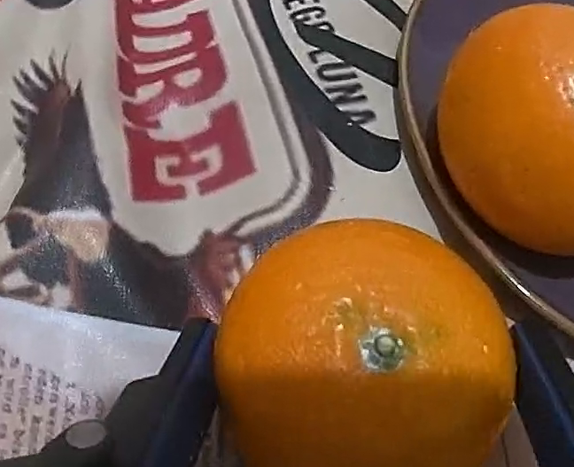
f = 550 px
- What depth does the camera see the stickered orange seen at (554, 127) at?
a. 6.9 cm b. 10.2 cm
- b
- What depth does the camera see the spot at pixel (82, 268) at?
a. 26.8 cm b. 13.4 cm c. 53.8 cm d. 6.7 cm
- b
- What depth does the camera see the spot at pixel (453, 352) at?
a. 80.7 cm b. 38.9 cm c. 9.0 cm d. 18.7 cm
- c
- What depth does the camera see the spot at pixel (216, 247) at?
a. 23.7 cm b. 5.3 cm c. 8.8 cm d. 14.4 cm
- d
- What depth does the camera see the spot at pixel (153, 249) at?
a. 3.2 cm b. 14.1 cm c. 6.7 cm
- b
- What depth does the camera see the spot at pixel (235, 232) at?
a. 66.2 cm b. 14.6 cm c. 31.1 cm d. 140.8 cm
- b
